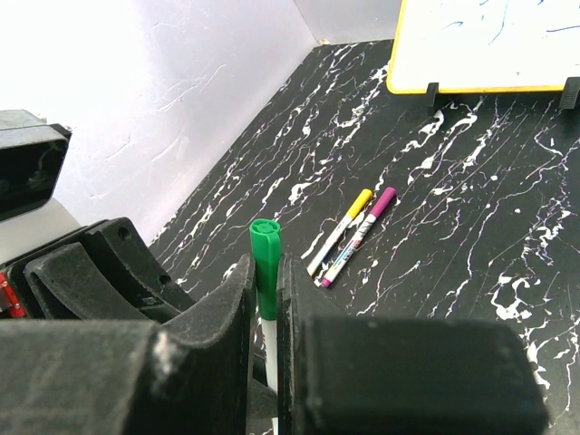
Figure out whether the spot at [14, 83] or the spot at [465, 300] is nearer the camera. The spot at [465, 300]
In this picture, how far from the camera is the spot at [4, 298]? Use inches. 5.5 in
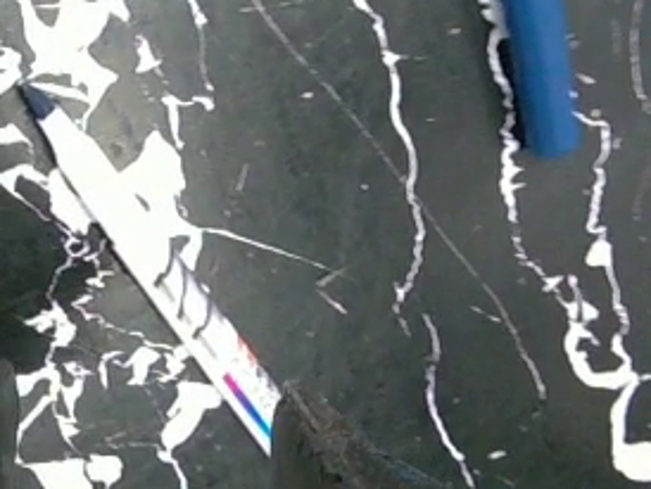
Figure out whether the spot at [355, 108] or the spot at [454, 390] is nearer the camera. The spot at [355, 108]
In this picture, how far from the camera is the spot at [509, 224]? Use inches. 9.2 in
